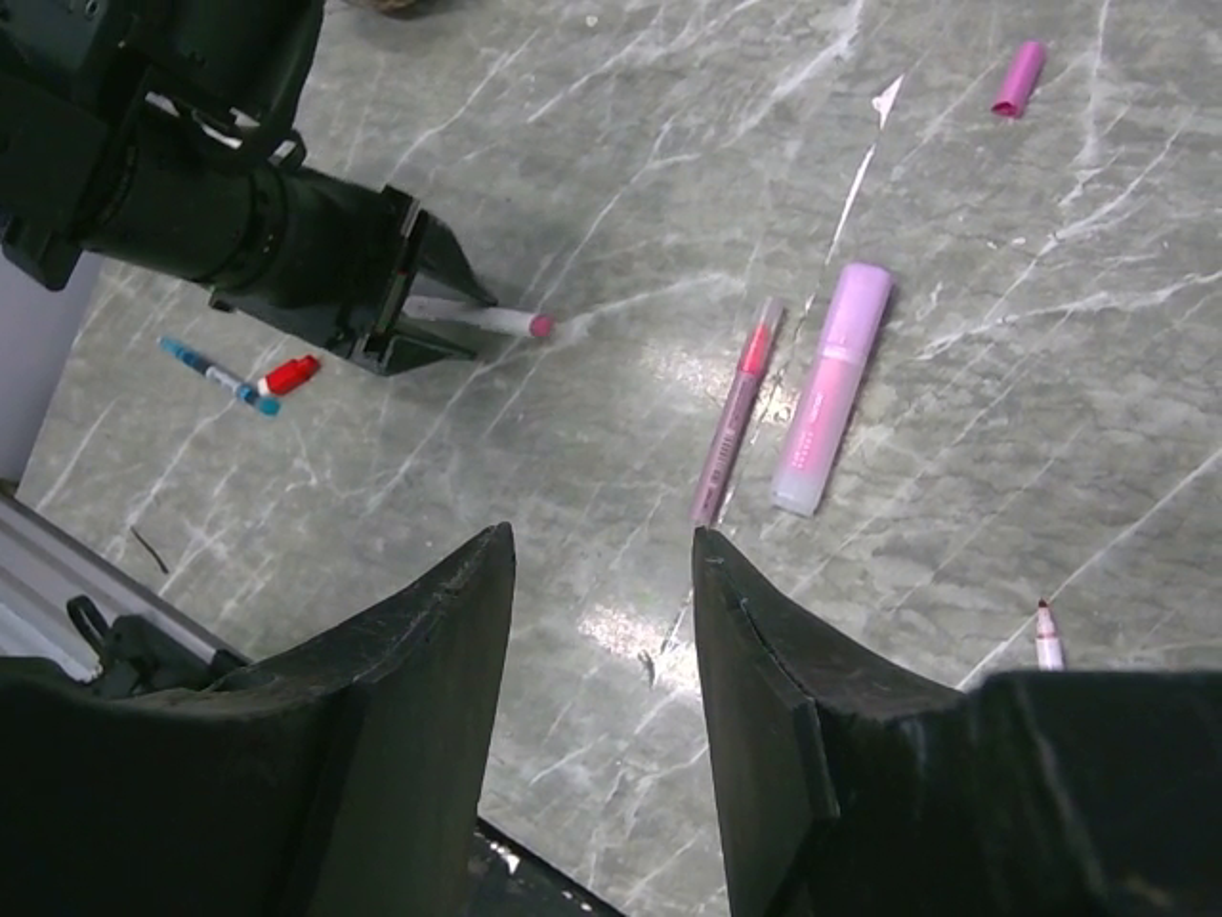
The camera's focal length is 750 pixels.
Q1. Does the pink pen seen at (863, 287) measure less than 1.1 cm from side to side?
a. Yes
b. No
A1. b. No

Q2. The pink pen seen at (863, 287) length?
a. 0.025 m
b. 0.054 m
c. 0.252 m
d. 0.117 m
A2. d. 0.117 m

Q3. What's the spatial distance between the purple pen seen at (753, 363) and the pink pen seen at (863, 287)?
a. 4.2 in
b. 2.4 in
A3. b. 2.4 in

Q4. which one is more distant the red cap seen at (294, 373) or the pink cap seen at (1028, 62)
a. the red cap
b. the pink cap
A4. a. the red cap

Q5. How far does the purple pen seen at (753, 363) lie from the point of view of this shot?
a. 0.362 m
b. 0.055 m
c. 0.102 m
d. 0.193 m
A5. a. 0.362 m

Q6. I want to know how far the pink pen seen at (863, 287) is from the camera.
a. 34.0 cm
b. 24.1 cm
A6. a. 34.0 cm

